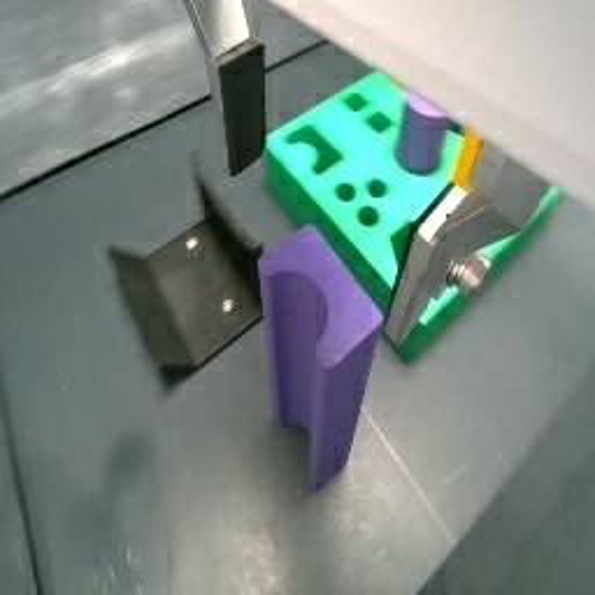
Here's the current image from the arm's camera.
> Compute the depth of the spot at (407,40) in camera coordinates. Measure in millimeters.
70 millimeters.
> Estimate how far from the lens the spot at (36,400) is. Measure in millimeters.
315 millimeters.
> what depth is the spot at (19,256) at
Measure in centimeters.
39.0 centimeters.
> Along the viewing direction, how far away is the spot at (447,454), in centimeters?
29.0 centimeters.
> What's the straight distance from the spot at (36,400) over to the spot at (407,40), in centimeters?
36.2 centimeters.
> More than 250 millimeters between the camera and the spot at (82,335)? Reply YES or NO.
YES.
